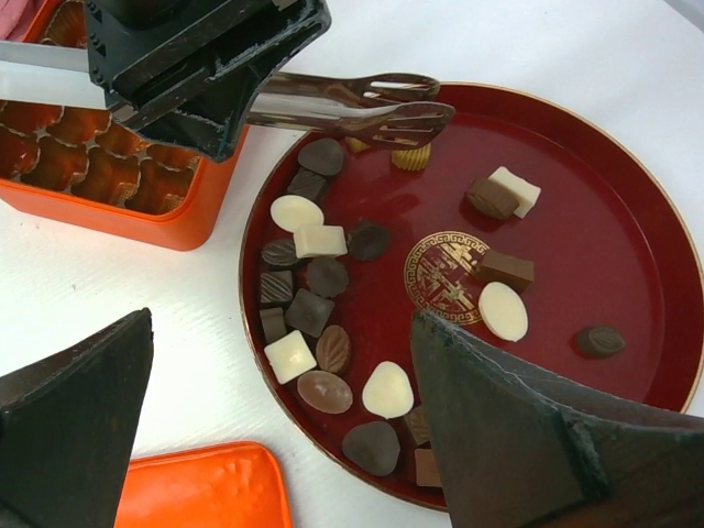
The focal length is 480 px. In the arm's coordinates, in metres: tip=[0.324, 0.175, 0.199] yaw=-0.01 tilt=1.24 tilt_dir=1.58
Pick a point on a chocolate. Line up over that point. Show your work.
Chocolate: pixel (370, 442)
Spot straight below the gripper: (299, 381)
Offset right in the picture ≈ 0.042 m
Offset up in the picture ≈ -0.038 m
Picture right, in the arm's axes = (cos(yaw), sin(yaw)) = (cos(-0.01), sin(-0.01)) = (1.000, -0.010)
Picture up, in the arm's axes = (-sin(yaw), cos(yaw)) = (0.010, 1.000)
Move = offset right * picture right + offset up * picture up = 0.042 * (1.000, -0.010) + (-0.038) * (0.010, 1.000) = (0.042, -0.038) m
Goal = tip + move = (0.324, 0.175) + (0.042, -0.038) = (0.366, 0.137) m
Length of the move = sqrt(0.042^2 + (-0.038)^2) = 0.057 m
Lined up before the move (within 0.02 m)? 0.057 >= 0.02, so no
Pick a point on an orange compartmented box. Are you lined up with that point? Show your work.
Orange compartmented box: pixel (75, 171)
Spot straight below the gripper: (299, 381)
Offset right in the picture ≈ -0.174 m
Offset up in the picture ≈ 0.161 m
Picture right, in the arm's axes = (cos(yaw), sin(yaw)) = (cos(-0.01), sin(-0.01)) = (1.000, -0.010)
Picture up, in the arm's axes = (-sin(yaw), cos(yaw)) = (0.010, 1.000)
Move = offset right * picture right + offset up * picture up = -0.174 * (1.000, -0.010) + 0.161 * (0.010, 1.000) = (-0.172, 0.163) m
Goal = tip + move = (0.324, 0.175) + (-0.172, 0.163) = (0.152, 0.338) m
Length of the move = sqrt((-0.172)^2 + 0.163^2) = 0.237 m
Lined up (within 0.02 m)? 0.237 >= 0.02, so no
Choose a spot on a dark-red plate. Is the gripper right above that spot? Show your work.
Dark-red plate: pixel (603, 237)
Spot straight below the gripper: (299, 381)
Offset right in the picture ≈ 0.219 m
Offset up in the picture ≈ 0.100 m
Picture right, in the arm's axes = (cos(yaw), sin(yaw)) = (cos(-0.01), sin(-0.01)) = (1.000, -0.010)
Picture up, in the arm's axes = (-sin(yaw), cos(yaw)) = (0.010, 1.000)
Move = offset right * picture right + offset up * picture up = 0.219 * (1.000, -0.010) + 0.100 * (0.010, 1.000) = (0.220, 0.098) m
Goal = tip + move = (0.324, 0.175) + (0.220, 0.098) = (0.544, 0.273) m
Length of the move = sqrt(0.220^2 + 0.098^2) = 0.241 m
Lined up (within 0.02 m)? 0.241 >= 0.02, so no
